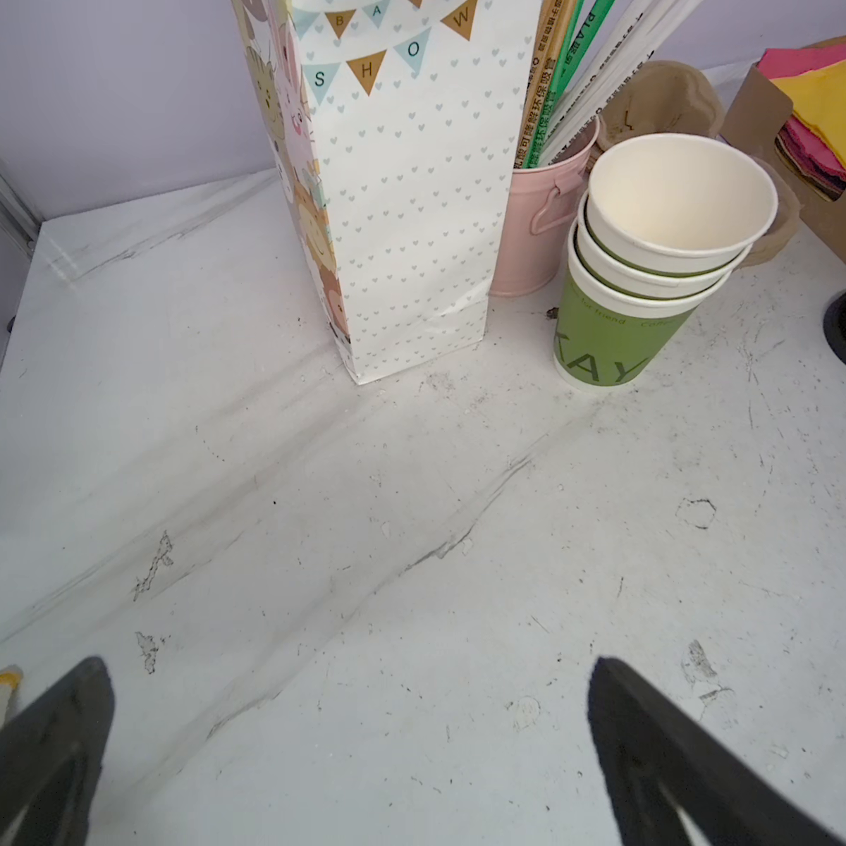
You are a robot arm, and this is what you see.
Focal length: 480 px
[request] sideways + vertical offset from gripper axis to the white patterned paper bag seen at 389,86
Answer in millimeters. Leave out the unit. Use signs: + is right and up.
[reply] 19, 117
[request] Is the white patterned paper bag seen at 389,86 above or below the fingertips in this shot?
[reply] above
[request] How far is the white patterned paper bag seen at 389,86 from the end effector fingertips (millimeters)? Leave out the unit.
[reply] 230
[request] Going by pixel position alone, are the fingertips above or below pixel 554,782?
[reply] above
